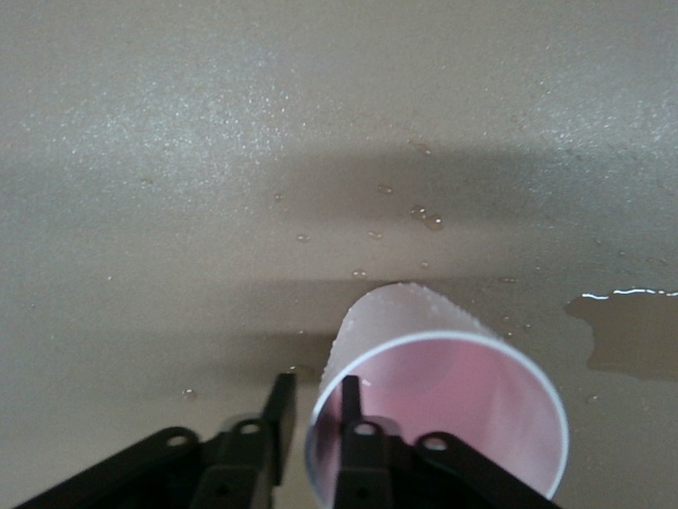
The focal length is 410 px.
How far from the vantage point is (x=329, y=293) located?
0.196 meters

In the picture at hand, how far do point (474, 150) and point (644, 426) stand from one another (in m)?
0.172

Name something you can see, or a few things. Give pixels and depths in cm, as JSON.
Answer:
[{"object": "cup", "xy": [445, 402], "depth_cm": 18.7}]

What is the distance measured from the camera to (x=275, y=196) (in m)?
0.186

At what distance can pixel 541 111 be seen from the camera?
0.581 feet

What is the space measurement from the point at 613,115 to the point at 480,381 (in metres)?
0.130

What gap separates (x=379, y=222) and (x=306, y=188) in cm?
3.6

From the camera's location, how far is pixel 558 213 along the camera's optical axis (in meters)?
0.187

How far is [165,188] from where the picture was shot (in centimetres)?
18.4

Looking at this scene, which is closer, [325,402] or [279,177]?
[325,402]

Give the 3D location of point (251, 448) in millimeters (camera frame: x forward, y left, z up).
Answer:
(109, 24, -50)

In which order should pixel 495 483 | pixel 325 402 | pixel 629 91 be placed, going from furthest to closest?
pixel 629 91
pixel 325 402
pixel 495 483

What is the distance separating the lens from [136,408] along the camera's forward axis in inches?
8.28

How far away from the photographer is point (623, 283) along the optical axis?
195 millimetres

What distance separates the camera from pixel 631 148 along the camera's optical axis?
181mm

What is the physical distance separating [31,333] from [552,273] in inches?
10.03

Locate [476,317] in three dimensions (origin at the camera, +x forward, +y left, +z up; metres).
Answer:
(0.199, -0.065, -0.028)

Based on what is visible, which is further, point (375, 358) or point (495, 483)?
point (375, 358)
